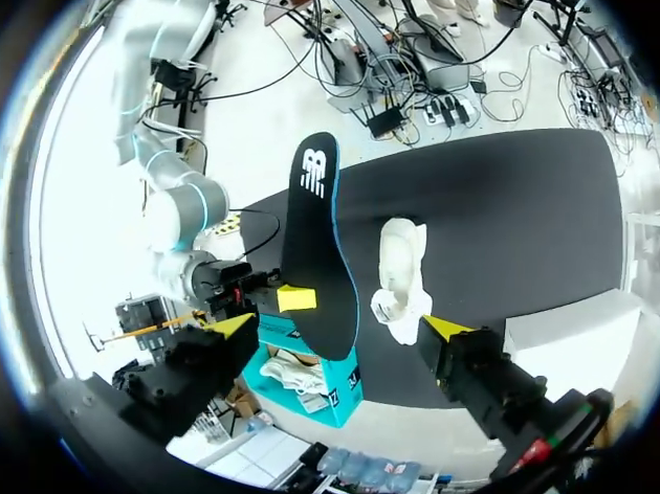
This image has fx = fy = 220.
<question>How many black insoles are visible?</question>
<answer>There is one black insole visible.</answer>
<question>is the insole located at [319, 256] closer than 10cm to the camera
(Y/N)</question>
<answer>N.</answer>
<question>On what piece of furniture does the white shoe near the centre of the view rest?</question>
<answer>Table</answer>
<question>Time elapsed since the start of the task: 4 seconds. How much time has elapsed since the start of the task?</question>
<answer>The elapsed time is 4 seconds.</answer>
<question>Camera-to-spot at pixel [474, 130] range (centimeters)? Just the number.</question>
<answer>83.1</answer>
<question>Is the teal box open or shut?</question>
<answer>The teal box is open.</answer>
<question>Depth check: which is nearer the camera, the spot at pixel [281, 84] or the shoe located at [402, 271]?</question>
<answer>shoe located at [402, 271]</answer>
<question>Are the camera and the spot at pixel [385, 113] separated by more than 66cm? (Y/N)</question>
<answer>Y.</answer>
